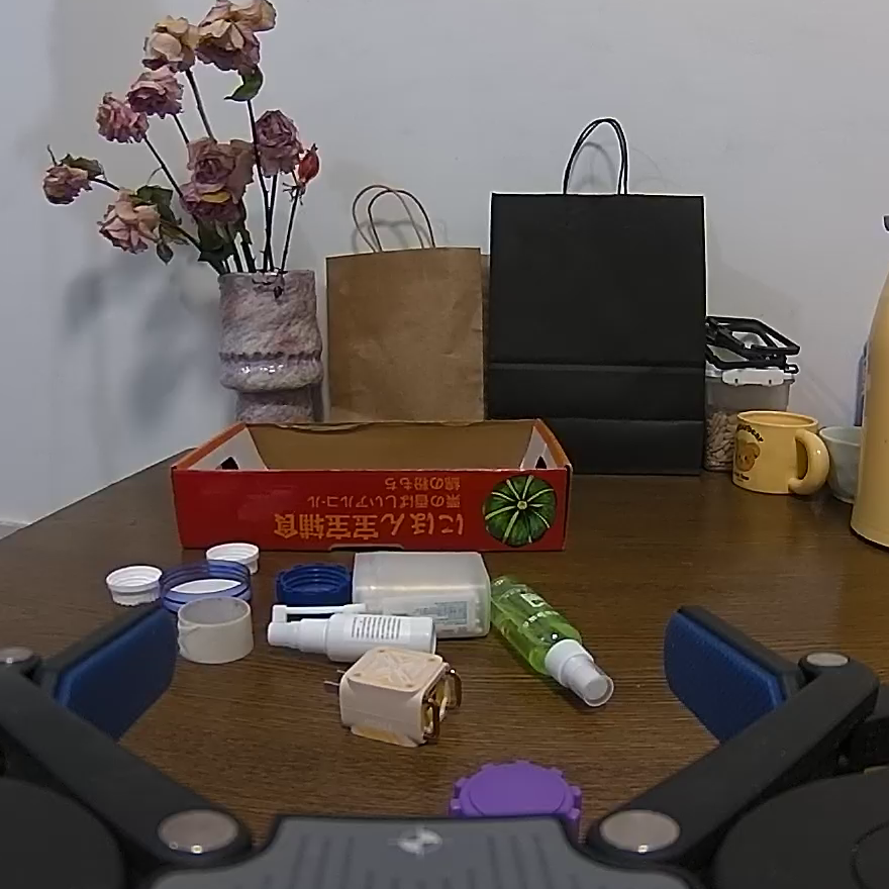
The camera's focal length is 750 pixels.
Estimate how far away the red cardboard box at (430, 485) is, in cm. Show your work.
Actual size: about 32.9 cm
Endpoints: (172, 485), (570, 485)
Size in pixels = 570 - 172 = 398 px
Distance from the camera = focal length * actual size / size in pixels = 750 * 32.9 / 398 = 62.0 cm
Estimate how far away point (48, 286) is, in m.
1.08
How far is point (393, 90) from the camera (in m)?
0.94
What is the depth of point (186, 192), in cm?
80.3
